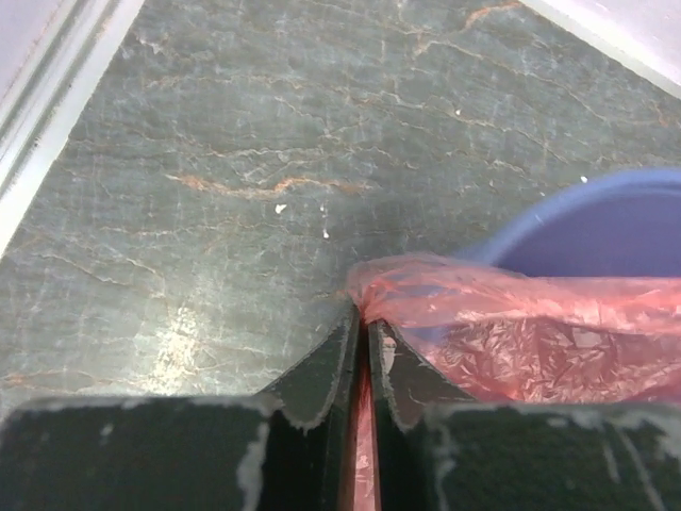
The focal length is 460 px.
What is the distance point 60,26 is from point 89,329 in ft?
0.859

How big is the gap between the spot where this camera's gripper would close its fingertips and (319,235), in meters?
0.280

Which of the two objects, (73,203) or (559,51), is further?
(559,51)

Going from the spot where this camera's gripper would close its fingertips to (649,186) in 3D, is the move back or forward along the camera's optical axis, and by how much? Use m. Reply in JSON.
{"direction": "forward", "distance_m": 0.030}

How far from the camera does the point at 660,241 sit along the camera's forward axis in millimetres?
200

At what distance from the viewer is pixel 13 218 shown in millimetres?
386

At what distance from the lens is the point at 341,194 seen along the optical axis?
1.417 ft

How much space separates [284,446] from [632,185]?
0.615 feet

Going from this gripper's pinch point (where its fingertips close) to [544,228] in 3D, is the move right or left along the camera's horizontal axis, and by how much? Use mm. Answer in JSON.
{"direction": "right", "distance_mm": 69}

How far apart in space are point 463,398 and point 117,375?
380 millimetres

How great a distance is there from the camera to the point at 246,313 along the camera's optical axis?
40.9 cm

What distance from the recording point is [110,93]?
0.406m

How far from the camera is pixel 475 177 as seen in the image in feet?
1.499

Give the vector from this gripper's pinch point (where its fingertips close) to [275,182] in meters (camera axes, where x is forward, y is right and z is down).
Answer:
(0.274, -0.066, -0.085)

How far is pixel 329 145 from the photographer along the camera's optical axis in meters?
0.434

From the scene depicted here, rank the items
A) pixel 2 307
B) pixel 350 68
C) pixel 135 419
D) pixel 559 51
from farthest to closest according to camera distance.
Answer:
1. pixel 559 51
2. pixel 350 68
3. pixel 2 307
4. pixel 135 419

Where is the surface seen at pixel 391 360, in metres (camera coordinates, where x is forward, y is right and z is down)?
(0.095, 0.011, 0.022)

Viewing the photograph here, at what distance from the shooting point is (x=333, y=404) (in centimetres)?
7.4

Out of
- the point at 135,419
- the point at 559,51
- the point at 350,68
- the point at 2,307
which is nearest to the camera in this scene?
the point at 135,419

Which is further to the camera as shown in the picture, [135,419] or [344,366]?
[344,366]

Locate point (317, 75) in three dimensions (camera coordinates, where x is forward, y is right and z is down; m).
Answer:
(0.438, -0.021, -0.171)

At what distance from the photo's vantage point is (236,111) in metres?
0.423

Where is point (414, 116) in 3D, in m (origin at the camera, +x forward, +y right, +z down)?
(0.451, 0.074, -0.137)

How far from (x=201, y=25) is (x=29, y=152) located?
0.600 feet

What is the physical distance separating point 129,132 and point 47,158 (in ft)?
0.220

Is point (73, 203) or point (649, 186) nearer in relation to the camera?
point (649, 186)

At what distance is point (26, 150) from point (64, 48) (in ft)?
0.310
